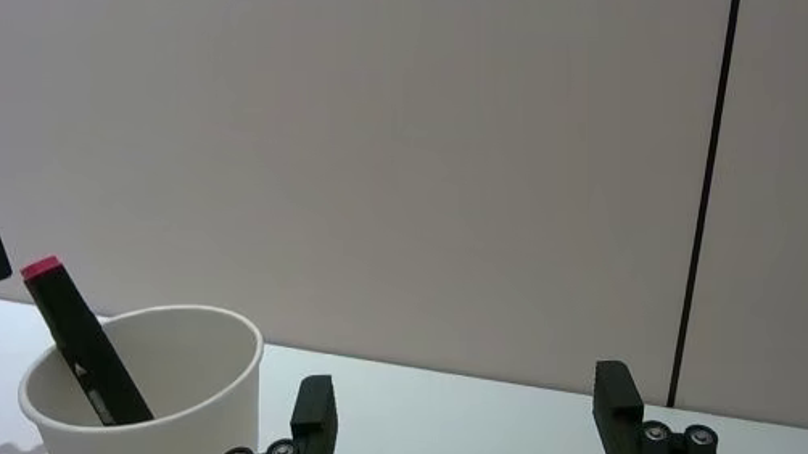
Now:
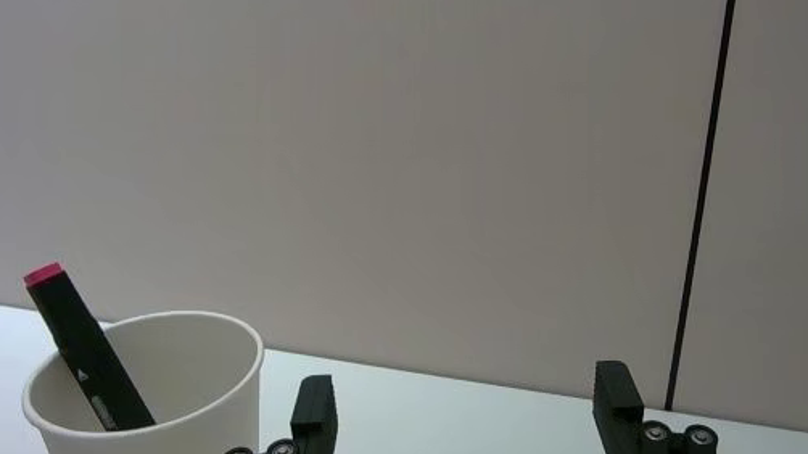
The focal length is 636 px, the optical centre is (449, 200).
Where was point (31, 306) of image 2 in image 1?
[29, 300]
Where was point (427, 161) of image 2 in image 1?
[428, 157]
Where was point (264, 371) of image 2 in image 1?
[263, 366]
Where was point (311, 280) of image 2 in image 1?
[311, 276]
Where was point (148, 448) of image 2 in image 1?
[147, 443]
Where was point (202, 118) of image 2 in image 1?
[201, 112]
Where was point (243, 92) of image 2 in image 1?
[244, 86]
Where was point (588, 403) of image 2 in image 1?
[588, 399]
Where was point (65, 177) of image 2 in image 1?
[63, 171]
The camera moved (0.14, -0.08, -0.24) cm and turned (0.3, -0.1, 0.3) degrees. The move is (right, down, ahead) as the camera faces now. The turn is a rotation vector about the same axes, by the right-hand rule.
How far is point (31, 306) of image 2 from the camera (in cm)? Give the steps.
Match in image 1: (29, 300)
Lens distortion: small
Without the rotation = (29, 300) rotated by (-0.3, 0.1, -0.3) degrees = (31, 305)
Parallax in y = 305 − 306 = -1 px, too small to triangulate
Estimated depth ≈ 53.3 cm
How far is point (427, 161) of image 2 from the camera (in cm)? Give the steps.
Match in image 1: (428, 157)
Lens distortion: small
Without the rotation = (428, 157) rotated by (-0.3, 0.1, -0.3) degrees = (429, 160)
Parallax in x = 429 − 427 = 2 px, too small to triangulate
Estimated depth ≈ 39.7 cm
